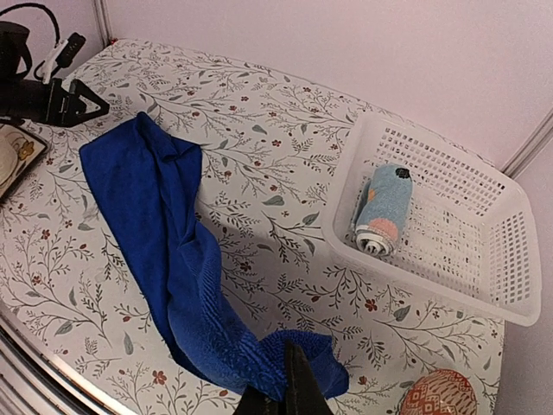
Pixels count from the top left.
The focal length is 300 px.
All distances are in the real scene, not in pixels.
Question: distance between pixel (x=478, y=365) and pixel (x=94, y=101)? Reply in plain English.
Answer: The distance from pixel (x=478, y=365) to pixel (x=94, y=101) is 69.0 cm.

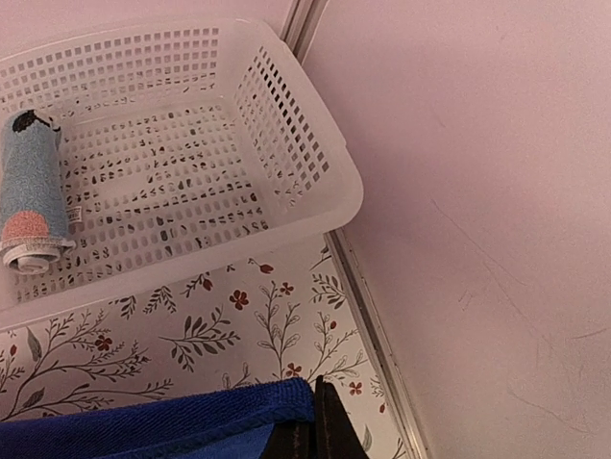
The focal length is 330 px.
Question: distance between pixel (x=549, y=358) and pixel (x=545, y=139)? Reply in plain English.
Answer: The distance from pixel (x=549, y=358) to pixel (x=545, y=139) is 15.1 cm.

